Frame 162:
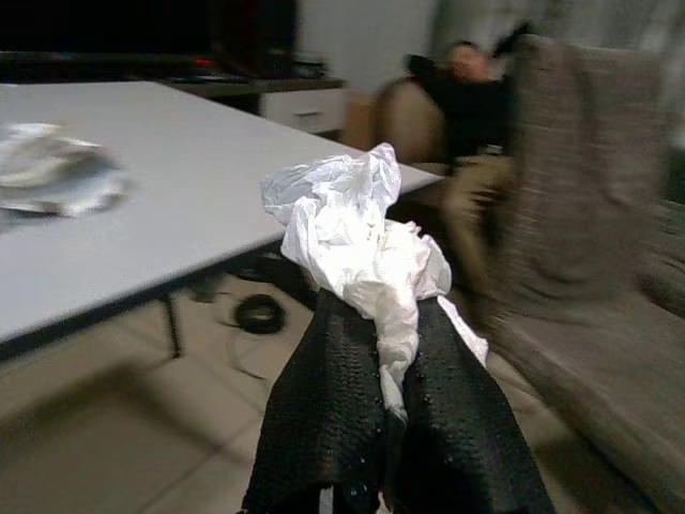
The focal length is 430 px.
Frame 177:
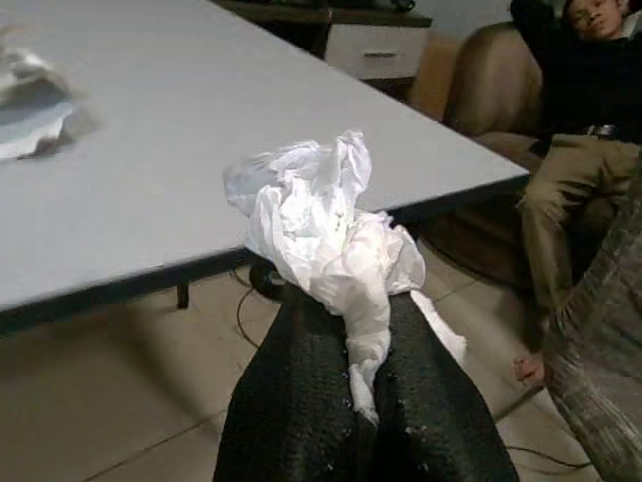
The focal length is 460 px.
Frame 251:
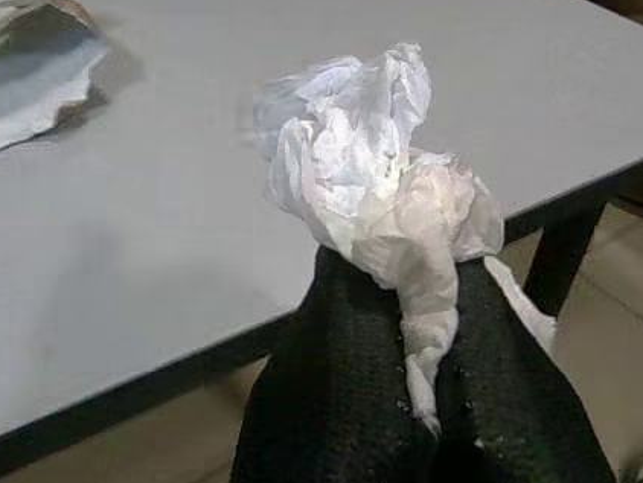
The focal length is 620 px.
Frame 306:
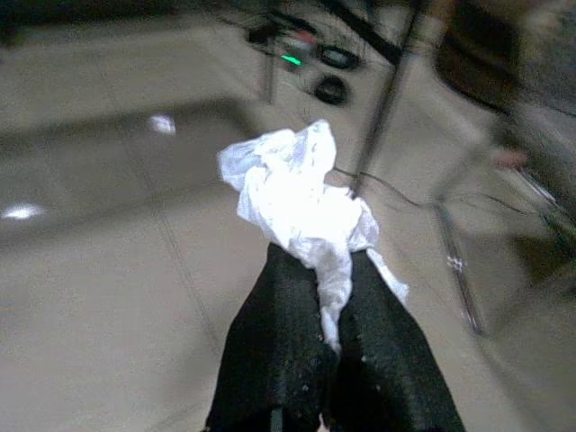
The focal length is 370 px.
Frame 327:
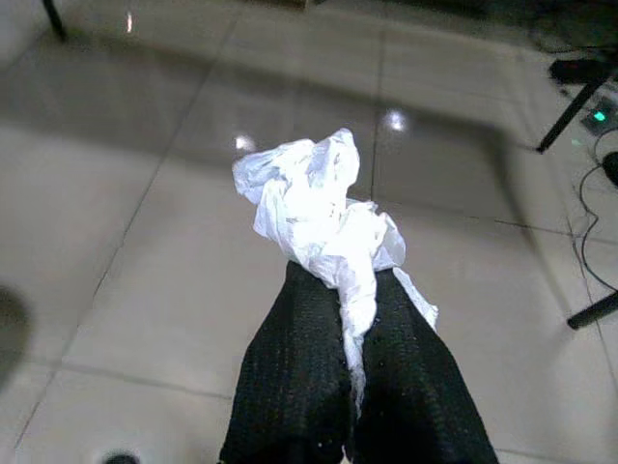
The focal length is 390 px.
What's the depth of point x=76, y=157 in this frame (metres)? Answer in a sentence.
The camera is separated from point x=76, y=157 by 0.933 meters.
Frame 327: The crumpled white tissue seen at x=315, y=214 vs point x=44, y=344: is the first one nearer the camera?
yes
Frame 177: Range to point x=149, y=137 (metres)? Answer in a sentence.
Point x=149, y=137 appears at a camera distance of 0.330 meters.
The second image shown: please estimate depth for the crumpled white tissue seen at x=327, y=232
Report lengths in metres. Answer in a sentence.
Measured from the camera, the crumpled white tissue seen at x=327, y=232 is 0.084 meters away.
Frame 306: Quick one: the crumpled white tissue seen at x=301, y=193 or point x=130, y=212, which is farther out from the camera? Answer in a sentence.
As for point x=130, y=212 and the crumpled white tissue seen at x=301, y=193, the farther away is point x=130, y=212.
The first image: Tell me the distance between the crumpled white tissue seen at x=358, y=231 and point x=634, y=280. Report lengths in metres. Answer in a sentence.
Taking depth into account, the crumpled white tissue seen at x=358, y=231 and point x=634, y=280 are 0.993 meters apart.
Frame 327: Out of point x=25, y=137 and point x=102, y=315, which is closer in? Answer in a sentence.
Checking point x=25, y=137 against point x=102, y=315, the one with less depth is point x=102, y=315.
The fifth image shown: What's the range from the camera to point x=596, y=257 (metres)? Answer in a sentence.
The z-distance from the camera to point x=596, y=257 is 0.982 meters.
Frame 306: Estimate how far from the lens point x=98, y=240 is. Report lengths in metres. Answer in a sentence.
Point x=98, y=240 sits 0.912 meters from the camera.
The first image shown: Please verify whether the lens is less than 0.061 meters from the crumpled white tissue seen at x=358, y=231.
no
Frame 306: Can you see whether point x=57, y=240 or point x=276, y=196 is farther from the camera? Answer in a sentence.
Of point x=57, y=240 and point x=276, y=196, the camera is farther from point x=57, y=240.
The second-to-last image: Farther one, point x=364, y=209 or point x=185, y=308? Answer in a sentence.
Ranking point x=364, y=209 and point x=185, y=308 by depth, the farther comes out as point x=185, y=308.
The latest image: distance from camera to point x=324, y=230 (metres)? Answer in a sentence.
Along the camera's viewing axis, point x=324, y=230 is 0.078 meters out.
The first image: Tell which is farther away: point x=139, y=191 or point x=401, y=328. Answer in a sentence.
Comparing how far point x=139, y=191 and point x=401, y=328 are from the camera, the farther is point x=139, y=191.
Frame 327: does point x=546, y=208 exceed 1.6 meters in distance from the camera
no
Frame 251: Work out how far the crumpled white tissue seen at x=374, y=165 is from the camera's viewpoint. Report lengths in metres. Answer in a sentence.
The estimated depth of the crumpled white tissue seen at x=374, y=165 from the camera is 0.082 meters.
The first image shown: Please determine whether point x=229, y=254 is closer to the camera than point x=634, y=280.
yes
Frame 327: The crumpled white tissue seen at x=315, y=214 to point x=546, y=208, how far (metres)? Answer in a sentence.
The crumpled white tissue seen at x=315, y=214 and point x=546, y=208 are 1.155 meters apart.
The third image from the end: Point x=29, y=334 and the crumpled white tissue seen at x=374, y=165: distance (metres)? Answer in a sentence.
Measured point to point, point x=29, y=334 and the crumpled white tissue seen at x=374, y=165 are 0.138 meters apart.
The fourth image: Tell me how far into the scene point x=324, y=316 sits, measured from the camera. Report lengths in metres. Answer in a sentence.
From where the picture was taken, point x=324, y=316 is about 0.065 meters away.
